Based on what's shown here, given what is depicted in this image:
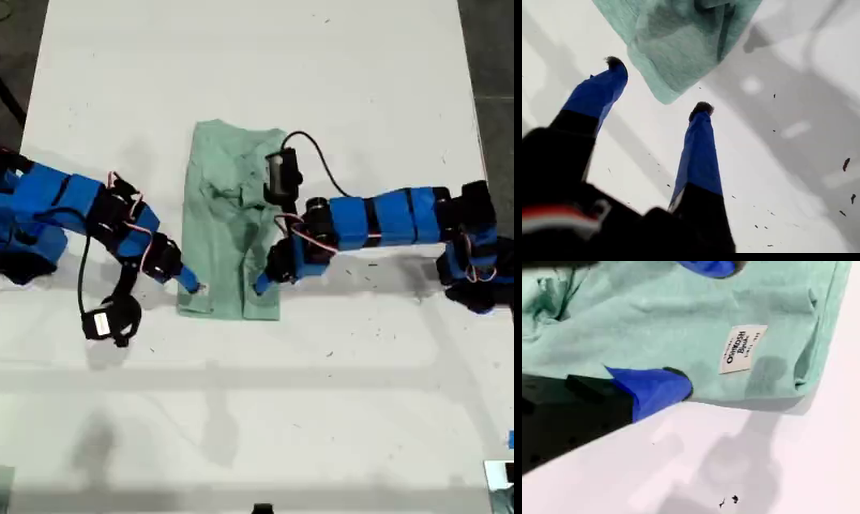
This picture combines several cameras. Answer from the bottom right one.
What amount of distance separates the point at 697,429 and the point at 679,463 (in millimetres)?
21

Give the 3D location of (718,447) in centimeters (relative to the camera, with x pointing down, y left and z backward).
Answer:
(3.2, -1.3, -16.7)

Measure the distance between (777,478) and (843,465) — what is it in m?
0.03

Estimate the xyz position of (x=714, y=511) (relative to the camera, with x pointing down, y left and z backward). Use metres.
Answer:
(0.064, -0.011, -0.160)

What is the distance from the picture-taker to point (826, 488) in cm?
13.6

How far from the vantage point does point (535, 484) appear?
0.24 metres

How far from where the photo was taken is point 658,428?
0.19 metres

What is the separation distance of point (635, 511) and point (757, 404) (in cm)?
9.1

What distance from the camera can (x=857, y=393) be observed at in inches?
5.47

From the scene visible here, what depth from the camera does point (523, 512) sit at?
23.7 cm

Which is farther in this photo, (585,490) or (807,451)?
(585,490)

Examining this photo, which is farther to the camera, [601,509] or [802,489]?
[601,509]

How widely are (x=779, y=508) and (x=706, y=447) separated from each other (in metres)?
0.05

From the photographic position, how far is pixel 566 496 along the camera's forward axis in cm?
21.8

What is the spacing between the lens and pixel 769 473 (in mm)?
149

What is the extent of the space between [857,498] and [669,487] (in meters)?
0.09

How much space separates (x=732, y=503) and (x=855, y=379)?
81mm

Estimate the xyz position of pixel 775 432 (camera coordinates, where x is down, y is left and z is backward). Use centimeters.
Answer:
(2.2, -3.8, -15.2)

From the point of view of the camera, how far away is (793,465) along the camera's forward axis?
14.4 centimetres

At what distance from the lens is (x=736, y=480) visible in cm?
15.7
